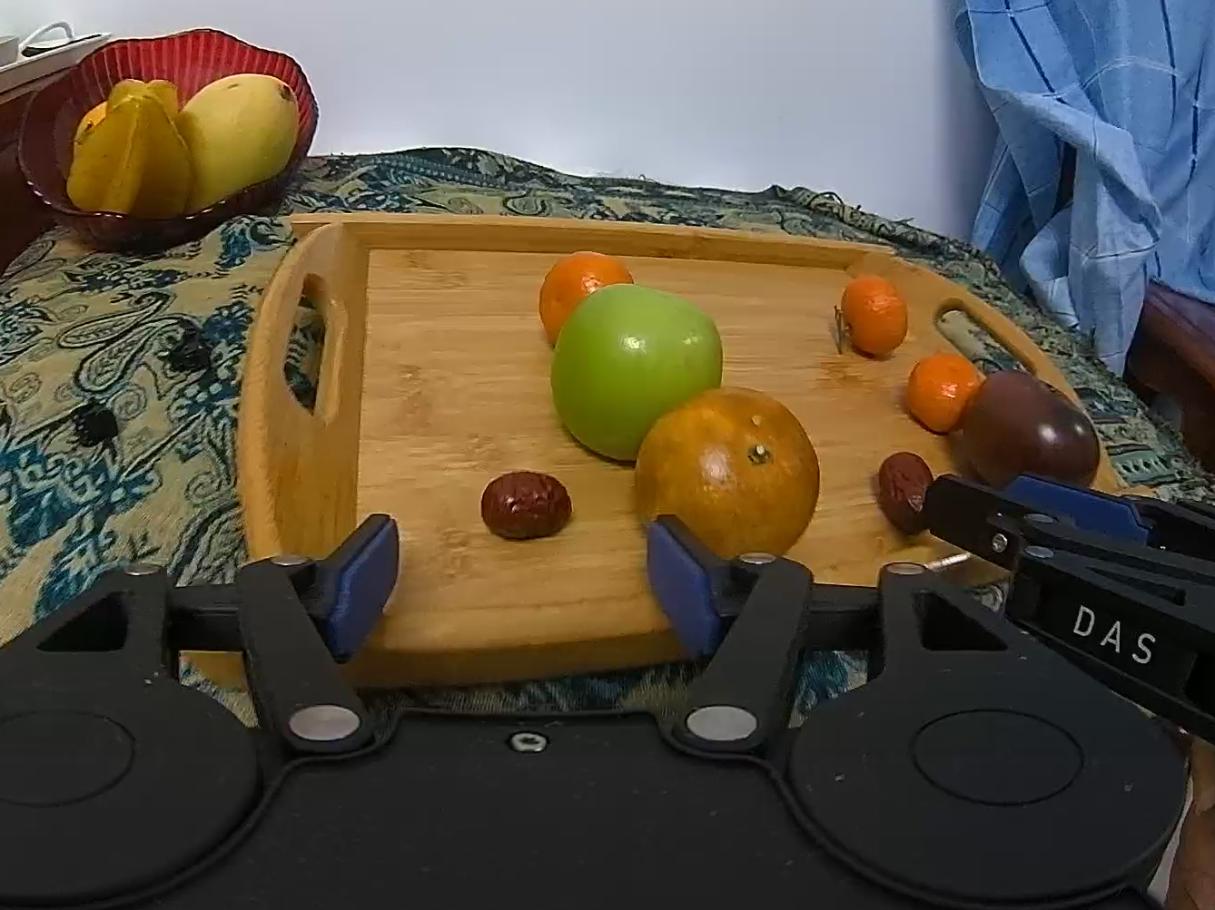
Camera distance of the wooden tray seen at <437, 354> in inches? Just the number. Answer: 11.1
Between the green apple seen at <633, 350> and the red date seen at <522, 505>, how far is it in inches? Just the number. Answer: 2.4
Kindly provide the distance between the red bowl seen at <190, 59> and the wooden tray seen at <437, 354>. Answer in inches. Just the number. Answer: 15.1
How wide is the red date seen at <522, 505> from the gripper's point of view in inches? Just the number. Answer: 1.1
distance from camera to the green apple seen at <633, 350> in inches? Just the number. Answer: 8.4
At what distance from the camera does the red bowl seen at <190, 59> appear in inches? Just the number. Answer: 18.1
